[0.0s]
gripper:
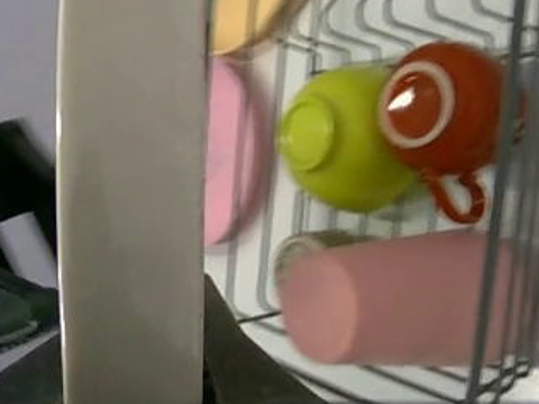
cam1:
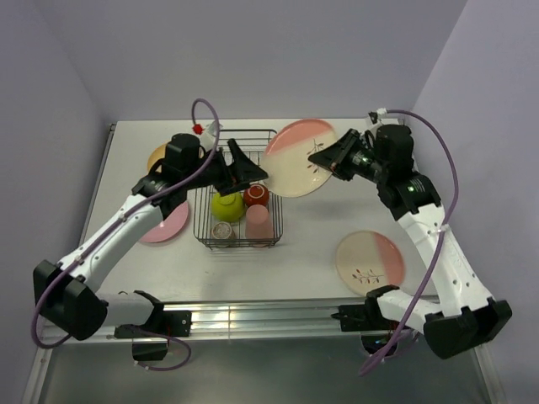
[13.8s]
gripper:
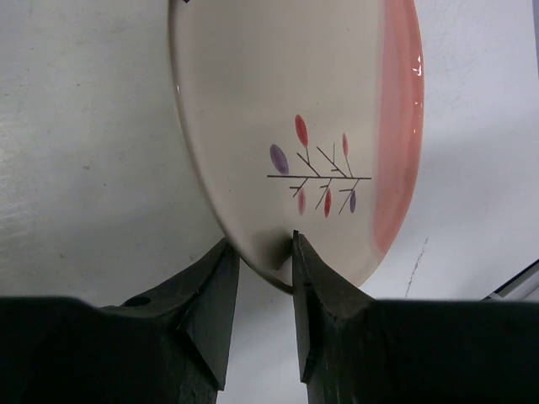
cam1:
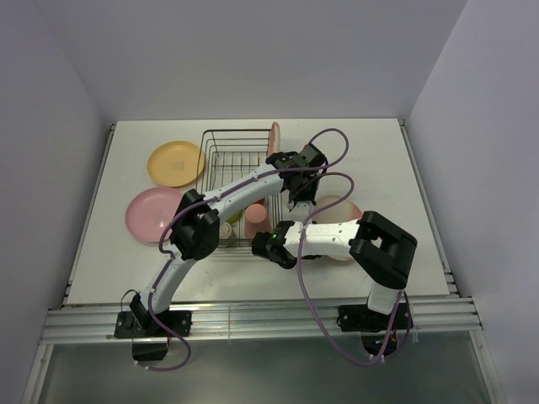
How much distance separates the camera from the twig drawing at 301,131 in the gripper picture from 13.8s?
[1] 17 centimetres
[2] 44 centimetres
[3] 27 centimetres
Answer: [1]
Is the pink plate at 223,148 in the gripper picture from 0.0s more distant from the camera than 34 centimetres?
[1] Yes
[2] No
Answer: [1]
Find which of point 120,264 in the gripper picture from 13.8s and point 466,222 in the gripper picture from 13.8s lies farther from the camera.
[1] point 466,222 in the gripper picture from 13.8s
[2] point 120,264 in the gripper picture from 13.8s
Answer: [1]
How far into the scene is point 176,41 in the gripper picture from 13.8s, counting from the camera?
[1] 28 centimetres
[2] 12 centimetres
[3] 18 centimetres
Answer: [2]
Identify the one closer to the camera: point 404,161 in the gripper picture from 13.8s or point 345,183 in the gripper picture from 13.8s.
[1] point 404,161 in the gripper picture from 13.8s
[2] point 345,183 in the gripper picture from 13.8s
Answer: [2]
